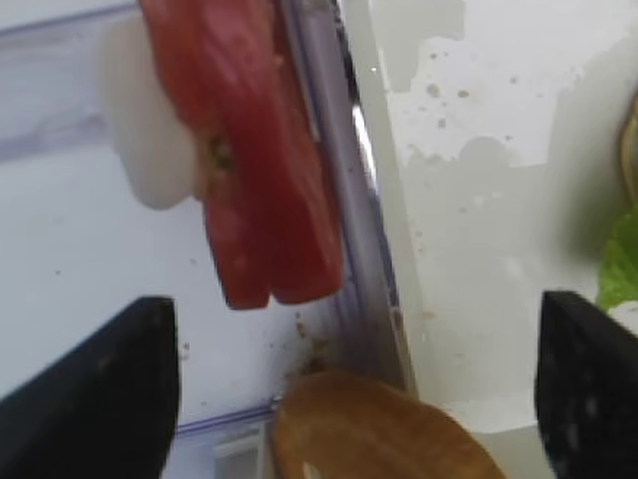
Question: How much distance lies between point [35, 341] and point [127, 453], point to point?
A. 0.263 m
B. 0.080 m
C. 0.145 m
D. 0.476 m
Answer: C.

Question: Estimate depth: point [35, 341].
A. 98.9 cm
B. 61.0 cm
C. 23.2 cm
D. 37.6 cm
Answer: C.

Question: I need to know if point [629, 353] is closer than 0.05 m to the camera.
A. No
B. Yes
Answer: A.

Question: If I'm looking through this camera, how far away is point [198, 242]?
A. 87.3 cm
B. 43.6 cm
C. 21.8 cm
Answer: C.

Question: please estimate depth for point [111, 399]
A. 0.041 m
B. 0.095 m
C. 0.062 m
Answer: B.

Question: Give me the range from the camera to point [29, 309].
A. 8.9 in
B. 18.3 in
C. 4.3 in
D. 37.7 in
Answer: A.

